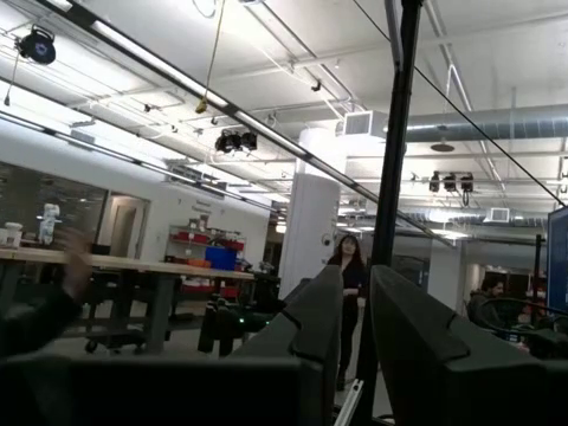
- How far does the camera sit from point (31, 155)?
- 4.87 meters
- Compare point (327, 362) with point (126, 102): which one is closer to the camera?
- Point (327, 362)
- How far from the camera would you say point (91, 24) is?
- 2.71 meters
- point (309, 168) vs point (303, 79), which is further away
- Point (309, 168)
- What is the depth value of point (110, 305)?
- 3.79 meters
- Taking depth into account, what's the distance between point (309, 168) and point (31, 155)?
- 3.35 meters
